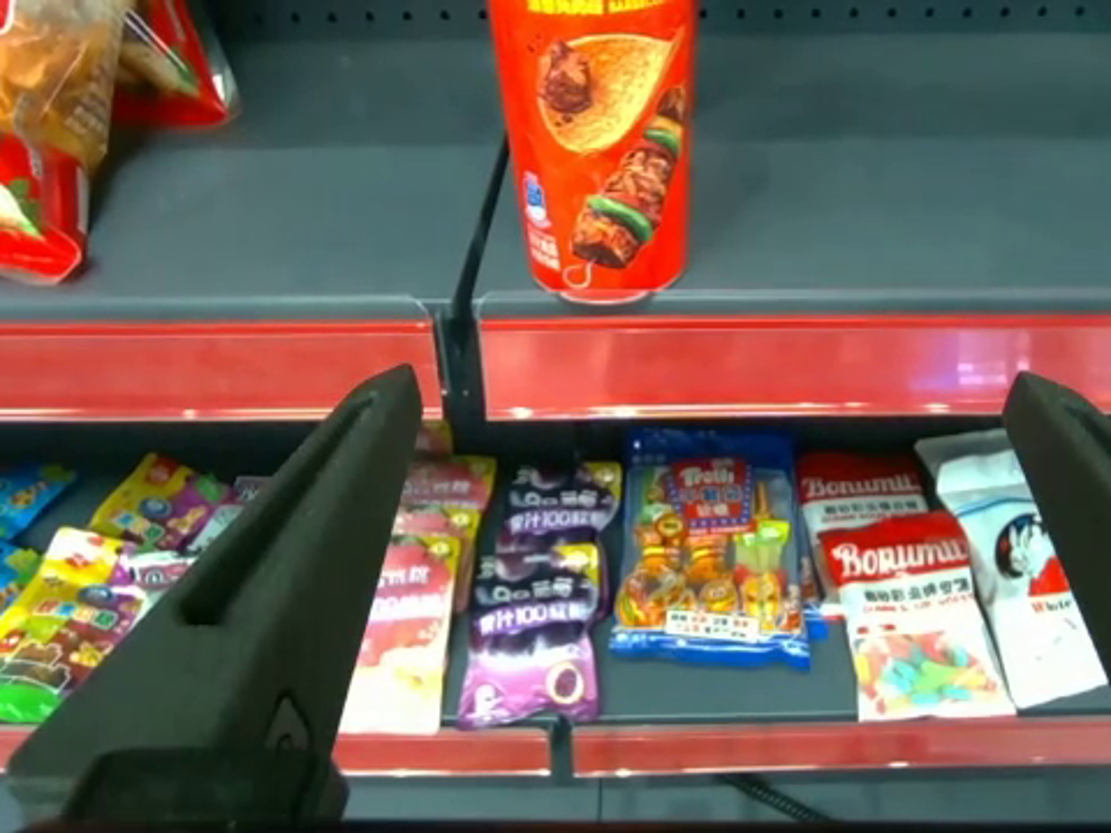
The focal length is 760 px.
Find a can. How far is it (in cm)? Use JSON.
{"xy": [593, 54], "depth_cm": 22.8}
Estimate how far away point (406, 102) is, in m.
0.43
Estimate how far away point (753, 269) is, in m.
0.30
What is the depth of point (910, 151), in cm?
38.1
